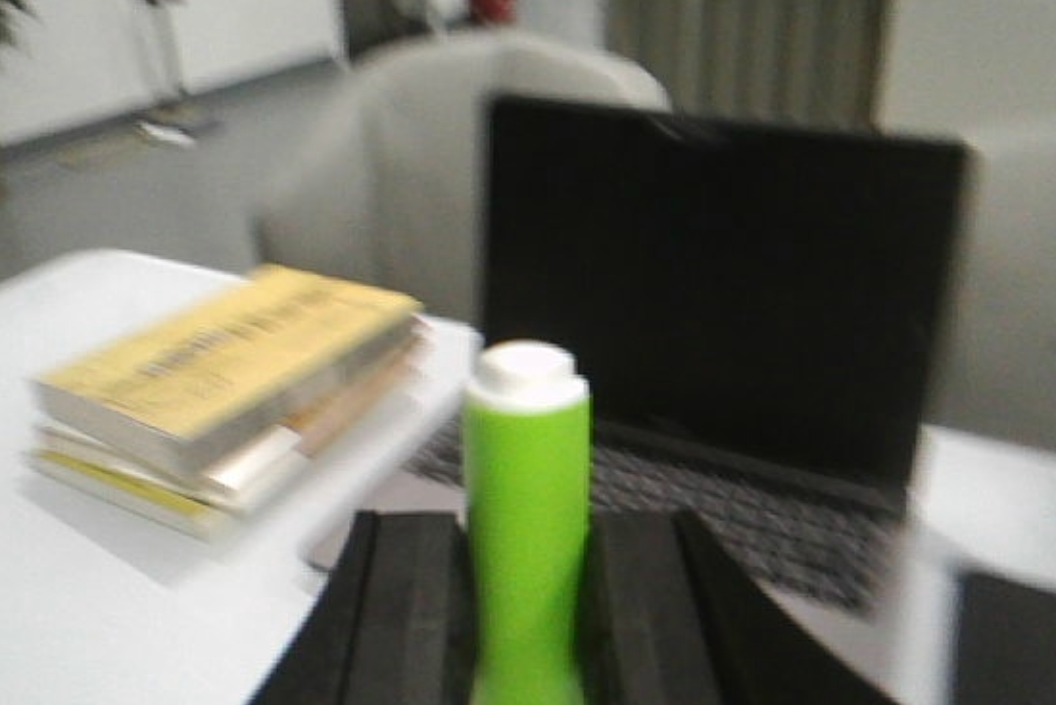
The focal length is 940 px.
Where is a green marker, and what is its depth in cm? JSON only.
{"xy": [527, 398], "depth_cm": 10.0}
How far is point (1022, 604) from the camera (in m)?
0.50
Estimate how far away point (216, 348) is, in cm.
62.5
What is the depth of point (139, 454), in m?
0.56
